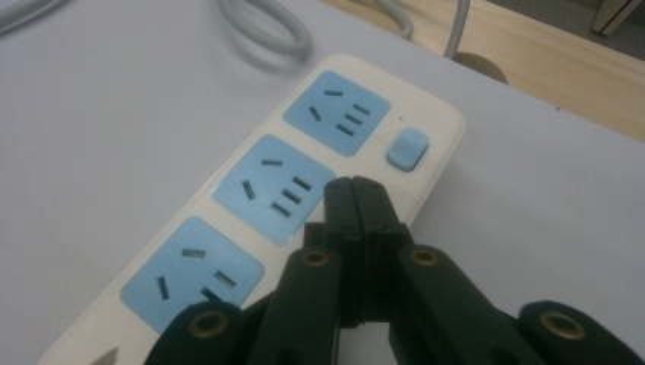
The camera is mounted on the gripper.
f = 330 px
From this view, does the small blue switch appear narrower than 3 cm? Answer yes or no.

yes

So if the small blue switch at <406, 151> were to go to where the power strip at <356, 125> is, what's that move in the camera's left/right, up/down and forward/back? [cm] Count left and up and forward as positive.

[+1.9, +1.1, +0.6]

